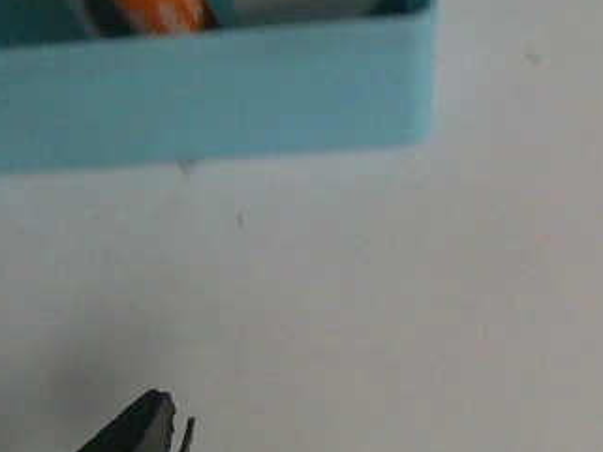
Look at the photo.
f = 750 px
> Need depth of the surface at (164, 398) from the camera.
Approximately 10.0 cm
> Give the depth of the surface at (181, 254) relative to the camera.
Approximately 41.6 cm
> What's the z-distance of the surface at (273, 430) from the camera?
Approximately 35.6 cm
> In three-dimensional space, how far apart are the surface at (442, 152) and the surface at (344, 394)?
Approximately 15.0 cm
